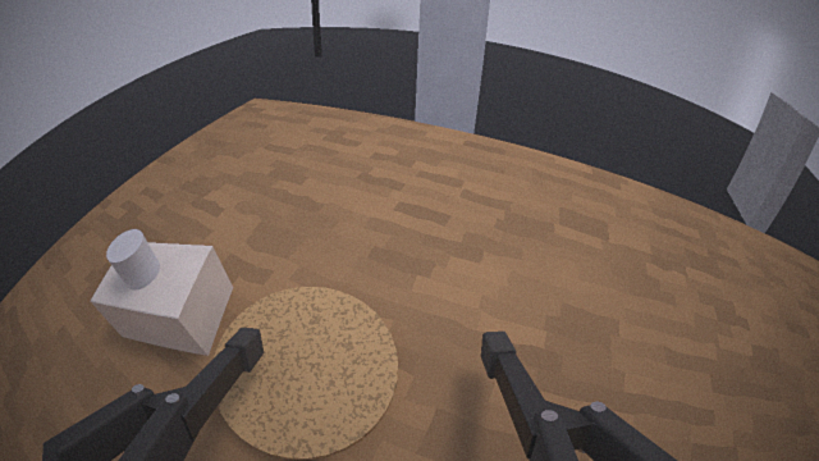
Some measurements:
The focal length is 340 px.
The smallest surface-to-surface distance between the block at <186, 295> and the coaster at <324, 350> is 0.6 centimeters.
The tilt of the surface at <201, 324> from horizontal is 90°.
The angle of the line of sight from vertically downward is 48°.
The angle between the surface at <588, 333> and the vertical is 90°.
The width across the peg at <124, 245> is 2.1 centimeters.
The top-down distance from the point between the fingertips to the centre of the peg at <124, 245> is 11.6 centimeters.
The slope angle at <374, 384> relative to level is 0°.
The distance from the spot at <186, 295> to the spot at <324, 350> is 6.6 centimeters.
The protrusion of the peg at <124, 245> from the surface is 1.9 centimeters.
